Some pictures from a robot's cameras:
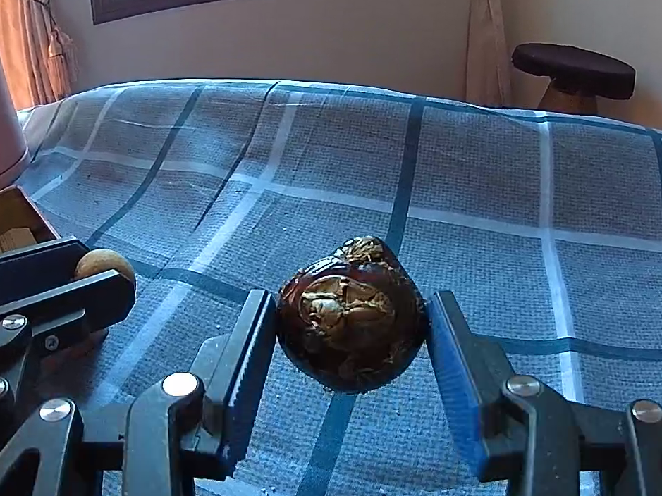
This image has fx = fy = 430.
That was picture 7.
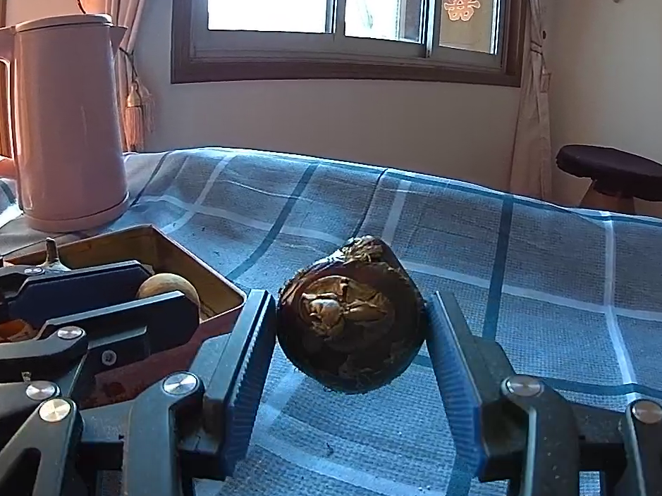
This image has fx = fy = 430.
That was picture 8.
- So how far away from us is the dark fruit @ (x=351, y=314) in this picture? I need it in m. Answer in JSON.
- {"answer_m": 0.108}
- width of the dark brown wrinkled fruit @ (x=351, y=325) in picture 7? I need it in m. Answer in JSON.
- {"answer_m": 0.040}
